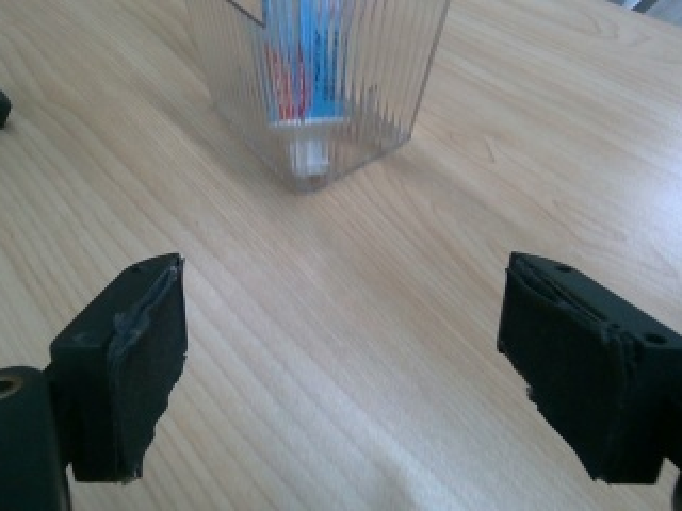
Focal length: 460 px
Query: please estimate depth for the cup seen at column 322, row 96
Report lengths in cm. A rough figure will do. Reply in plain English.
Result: It's roughly 20cm from the lens.
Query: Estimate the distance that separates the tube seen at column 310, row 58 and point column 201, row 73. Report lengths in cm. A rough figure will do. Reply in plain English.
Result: It's about 15cm.
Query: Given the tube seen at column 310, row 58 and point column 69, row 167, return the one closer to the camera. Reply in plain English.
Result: It looks like the tube seen at column 310, row 58 is nearer.
